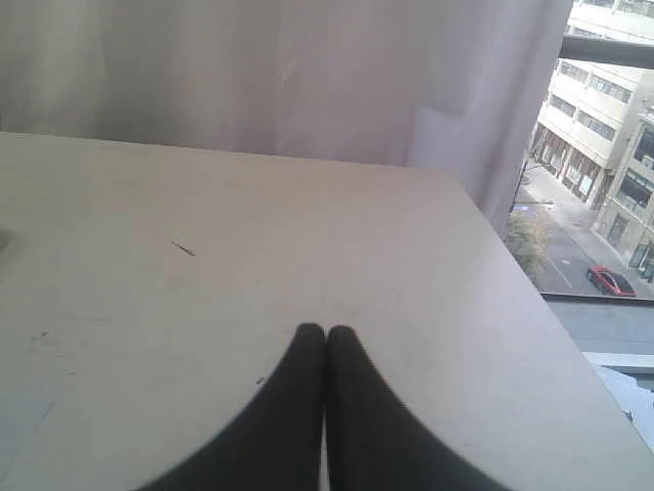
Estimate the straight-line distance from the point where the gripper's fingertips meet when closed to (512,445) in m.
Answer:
0.258

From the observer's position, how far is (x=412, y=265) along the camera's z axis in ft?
1.631

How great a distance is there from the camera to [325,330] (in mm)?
99

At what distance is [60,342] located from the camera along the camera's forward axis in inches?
14.30

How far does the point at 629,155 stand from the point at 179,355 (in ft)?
6.573

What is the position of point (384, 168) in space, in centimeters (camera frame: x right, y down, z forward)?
(8.4, -8.0, 71.2)

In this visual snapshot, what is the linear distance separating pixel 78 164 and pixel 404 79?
45.9cm

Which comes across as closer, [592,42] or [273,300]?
[273,300]

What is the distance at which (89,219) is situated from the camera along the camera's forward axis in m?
0.513

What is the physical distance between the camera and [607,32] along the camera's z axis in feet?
3.925

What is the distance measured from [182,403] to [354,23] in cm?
56.1

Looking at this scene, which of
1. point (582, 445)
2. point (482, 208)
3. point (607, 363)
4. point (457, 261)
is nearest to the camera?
point (582, 445)

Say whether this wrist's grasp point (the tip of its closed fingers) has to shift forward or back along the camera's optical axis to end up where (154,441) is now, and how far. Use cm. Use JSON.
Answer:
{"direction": "forward", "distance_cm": 18.0}

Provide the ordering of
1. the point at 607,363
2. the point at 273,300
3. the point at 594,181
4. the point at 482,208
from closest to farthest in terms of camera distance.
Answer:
the point at 273,300 < the point at 482,208 < the point at 607,363 < the point at 594,181

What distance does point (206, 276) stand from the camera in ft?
1.471

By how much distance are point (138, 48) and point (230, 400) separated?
1.807 feet

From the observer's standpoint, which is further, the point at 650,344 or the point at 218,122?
the point at 650,344

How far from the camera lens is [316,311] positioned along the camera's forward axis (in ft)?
0.349

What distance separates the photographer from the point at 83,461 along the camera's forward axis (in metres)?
0.285

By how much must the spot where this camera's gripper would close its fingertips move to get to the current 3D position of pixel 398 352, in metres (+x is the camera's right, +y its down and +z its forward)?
(0.056, 0.066, 0.267)

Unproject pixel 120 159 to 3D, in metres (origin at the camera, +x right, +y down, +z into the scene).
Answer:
(-0.264, -0.084, 0.650)

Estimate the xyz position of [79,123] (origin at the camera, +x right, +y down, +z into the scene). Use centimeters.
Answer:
(-36.2, -14.9, 74.7)

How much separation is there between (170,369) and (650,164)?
6.583ft

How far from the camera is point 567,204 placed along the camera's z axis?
7.465ft

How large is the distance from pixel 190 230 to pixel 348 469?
0.474 metres

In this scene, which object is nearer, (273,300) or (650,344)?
(273,300)

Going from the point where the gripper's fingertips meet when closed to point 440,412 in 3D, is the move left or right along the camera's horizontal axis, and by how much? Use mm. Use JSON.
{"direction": "right", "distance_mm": 78}
